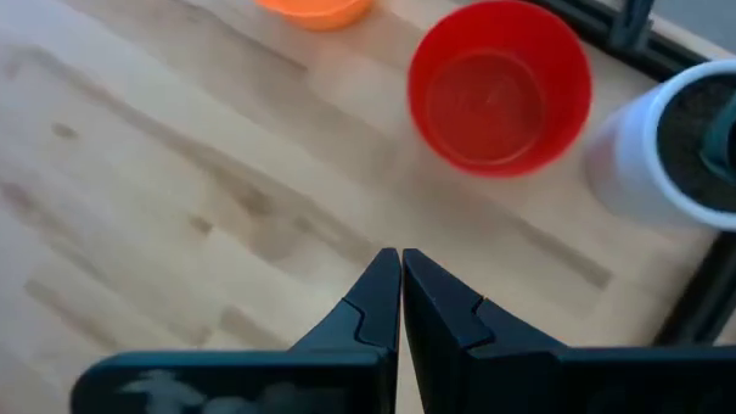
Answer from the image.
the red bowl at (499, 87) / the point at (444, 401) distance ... 274mm
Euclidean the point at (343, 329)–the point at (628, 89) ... 319mm
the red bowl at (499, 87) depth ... 299mm
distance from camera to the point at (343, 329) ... 64mm
